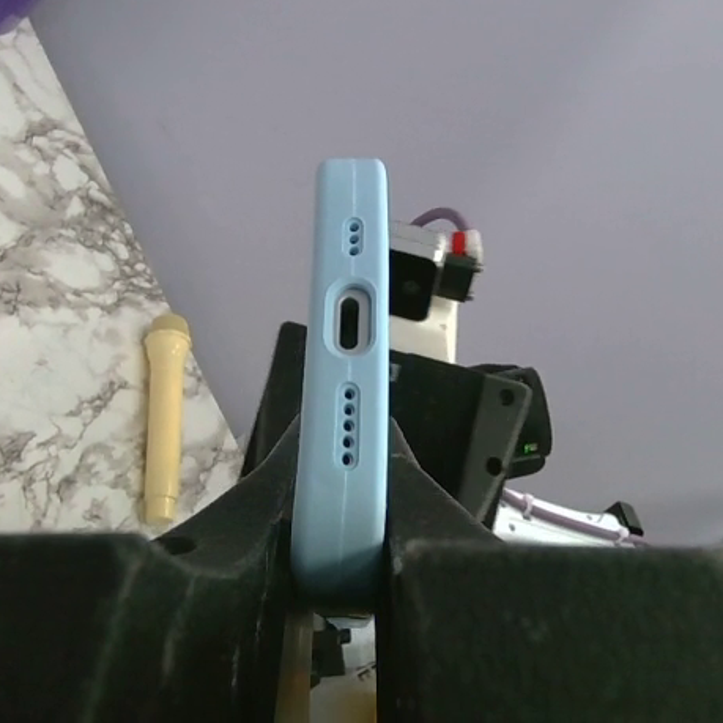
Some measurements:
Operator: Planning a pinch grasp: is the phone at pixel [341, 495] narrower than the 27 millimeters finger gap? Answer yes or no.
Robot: Yes
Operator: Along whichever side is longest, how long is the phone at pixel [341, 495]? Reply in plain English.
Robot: Judging from the image, the phone at pixel [341, 495] is about 72 millimeters long.
